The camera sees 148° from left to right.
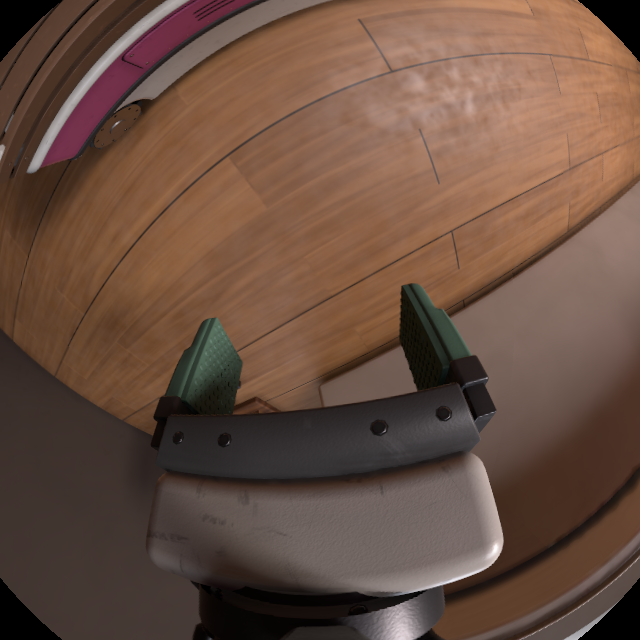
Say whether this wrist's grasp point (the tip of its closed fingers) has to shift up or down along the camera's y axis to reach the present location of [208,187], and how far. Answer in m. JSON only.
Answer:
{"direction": "up", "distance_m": 0.267}

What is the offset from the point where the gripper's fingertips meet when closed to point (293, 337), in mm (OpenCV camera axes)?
(-73, 46, 581)

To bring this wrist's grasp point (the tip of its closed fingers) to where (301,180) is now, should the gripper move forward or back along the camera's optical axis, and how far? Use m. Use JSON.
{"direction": "forward", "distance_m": 0.306}

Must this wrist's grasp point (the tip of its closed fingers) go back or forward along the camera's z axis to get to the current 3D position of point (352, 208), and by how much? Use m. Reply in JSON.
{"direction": "forward", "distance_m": 0.362}

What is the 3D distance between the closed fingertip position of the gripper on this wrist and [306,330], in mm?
573

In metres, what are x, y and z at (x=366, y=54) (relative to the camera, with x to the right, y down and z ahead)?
(0.088, -0.505, 0.268)

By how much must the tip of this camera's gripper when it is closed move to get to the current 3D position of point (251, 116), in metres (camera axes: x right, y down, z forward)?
(-0.121, -0.377, 0.203)

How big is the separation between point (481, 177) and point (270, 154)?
0.515 m

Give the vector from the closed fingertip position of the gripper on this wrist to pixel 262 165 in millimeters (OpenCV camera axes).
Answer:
(-106, -301, 272)

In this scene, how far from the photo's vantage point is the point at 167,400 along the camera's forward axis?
8.2 cm

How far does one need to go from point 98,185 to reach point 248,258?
0.408 meters

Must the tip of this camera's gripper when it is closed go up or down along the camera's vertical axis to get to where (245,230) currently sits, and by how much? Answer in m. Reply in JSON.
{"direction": "up", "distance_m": 0.194}

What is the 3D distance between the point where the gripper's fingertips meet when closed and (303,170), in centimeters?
41.9

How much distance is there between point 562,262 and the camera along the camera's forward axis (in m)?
0.569

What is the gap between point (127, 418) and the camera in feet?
2.913

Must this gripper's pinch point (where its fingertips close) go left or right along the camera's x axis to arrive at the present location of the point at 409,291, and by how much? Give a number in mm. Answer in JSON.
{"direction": "right", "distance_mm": 46}

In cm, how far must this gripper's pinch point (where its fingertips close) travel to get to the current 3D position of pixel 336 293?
51.2

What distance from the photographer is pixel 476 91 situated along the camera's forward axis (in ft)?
1.020

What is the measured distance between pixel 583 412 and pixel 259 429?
747mm

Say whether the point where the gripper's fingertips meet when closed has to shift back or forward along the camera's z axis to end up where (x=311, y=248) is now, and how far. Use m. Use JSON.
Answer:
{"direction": "forward", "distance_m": 0.411}
